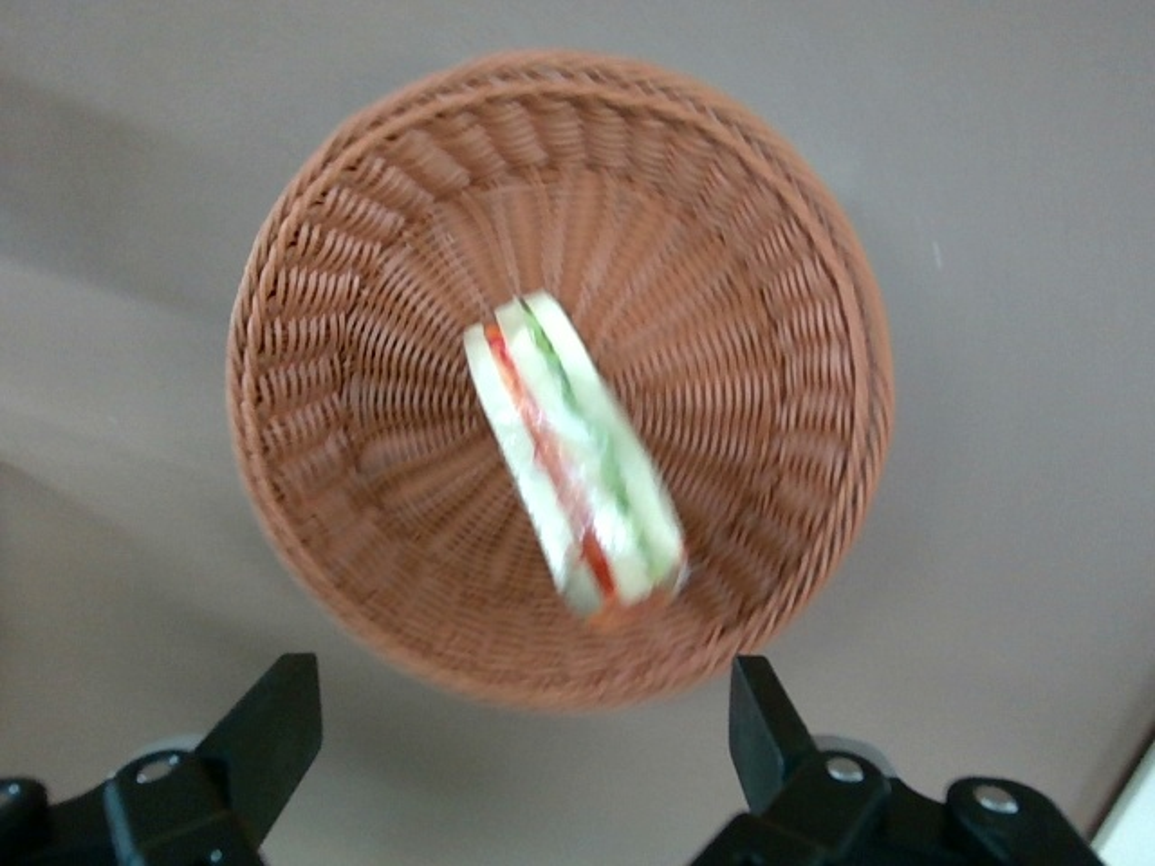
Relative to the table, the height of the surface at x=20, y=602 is 0 millimeters.
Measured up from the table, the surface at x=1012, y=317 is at 0 millimeters.
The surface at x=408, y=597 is 31 millimeters above the table.
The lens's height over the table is 355 millimeters.
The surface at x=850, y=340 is 53 millimeters above the table.
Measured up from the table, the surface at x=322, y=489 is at 29 millimeters.
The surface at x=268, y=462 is 48 millimeters above the table.
